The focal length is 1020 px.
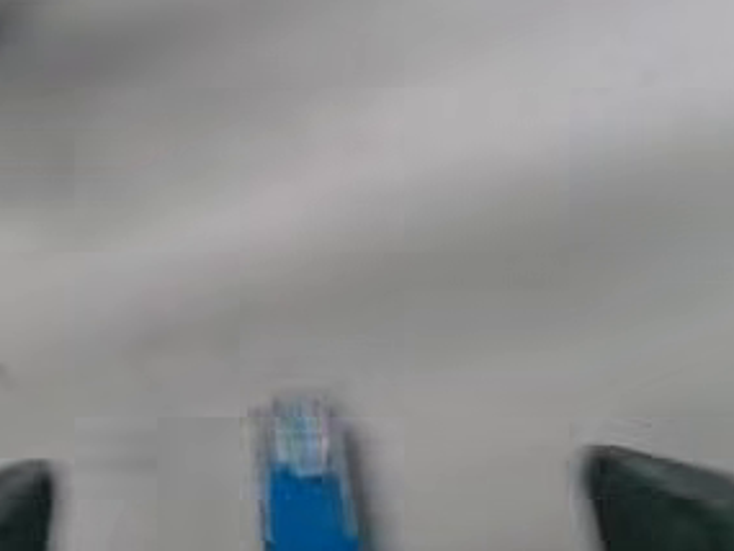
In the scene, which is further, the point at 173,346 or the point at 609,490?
the point at 173,346

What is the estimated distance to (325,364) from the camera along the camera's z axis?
0.129 m

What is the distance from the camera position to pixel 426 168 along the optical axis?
6.13 inches

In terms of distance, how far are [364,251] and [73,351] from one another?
42 mm

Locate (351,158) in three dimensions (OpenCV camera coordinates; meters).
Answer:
(-0.003, -0.018, 0.157)

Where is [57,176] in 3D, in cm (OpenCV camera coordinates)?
(-4.6, -1.5, 15.0)

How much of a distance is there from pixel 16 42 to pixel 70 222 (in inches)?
1.68

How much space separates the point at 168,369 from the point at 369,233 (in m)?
0.036

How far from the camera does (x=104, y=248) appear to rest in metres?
0.142

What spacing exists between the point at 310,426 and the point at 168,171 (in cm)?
5.3

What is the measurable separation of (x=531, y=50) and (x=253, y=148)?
0.051 metres

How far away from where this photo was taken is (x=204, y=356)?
0.130 metres

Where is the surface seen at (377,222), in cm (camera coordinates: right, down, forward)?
(0.1, -0.7, 14.8)

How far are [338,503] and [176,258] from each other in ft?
0.155

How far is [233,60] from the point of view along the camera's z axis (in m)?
0.171

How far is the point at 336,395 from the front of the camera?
0.411ft

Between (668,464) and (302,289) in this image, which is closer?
(668,464)

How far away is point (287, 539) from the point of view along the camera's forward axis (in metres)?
0.107

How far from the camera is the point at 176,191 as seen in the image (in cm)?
15.1

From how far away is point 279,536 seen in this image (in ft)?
0.353
